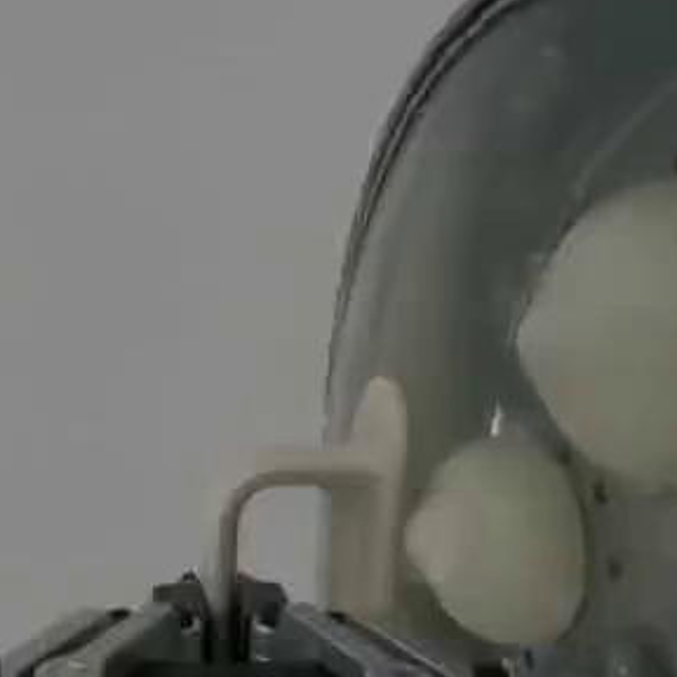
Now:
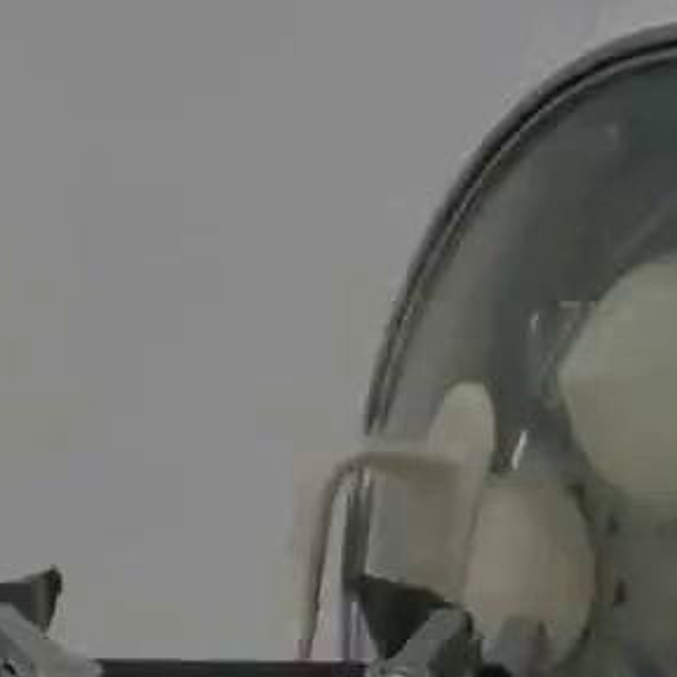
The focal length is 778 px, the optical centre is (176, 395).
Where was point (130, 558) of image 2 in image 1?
[114, 559]
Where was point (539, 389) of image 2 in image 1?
[509, 351]
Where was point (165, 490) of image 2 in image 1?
[142, 485]
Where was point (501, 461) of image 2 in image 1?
[481, 431]
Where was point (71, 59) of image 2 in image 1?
out of view
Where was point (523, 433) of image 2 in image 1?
[496, 404]
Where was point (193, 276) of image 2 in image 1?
[142, 258]
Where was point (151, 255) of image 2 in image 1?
[94, 242]
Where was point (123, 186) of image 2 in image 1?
[54, 173]
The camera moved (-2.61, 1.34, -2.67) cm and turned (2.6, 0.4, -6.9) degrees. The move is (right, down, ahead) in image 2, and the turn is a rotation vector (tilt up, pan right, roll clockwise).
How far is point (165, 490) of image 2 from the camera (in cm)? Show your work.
In image 1: (142, 485)
Lens distortion: small
Corrected for the turn = (142, 485) rotated by (-2.6, -0.4, 6.9) degrees = (124, 516)
Shift in x = 124 - 165 = -41 px
Pixels from centre = 124 - 176 = -52 px
Depth = (focal length * move right - pixels from centre * move ahead) / shift = (778 * (-2.61) - (-52) * (-2.67)) / (-41) = (-2030.58 - 138.84) / (-41) = -2169.42 / (-41) = 52.9 cm
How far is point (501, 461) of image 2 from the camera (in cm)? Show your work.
In image 1: (481, 431)
Lens distortion: small
Corrected for the turn = (481, 431) rotated by (-2.6, -0.4, 6.9) degrees = (467, 502)
Shift in y = 502 - 461 = 41 px
Pixels from centre = 502 - 395 = 107 px
Depth = (focal length * move down - pixels from centre * move ahead) / shift = (778 * 1.34 - 107 * (-2.67)) / 41 = (1042.52 - (-285.69)) / 41 = 1328.21 / 41 = 32.4 cm
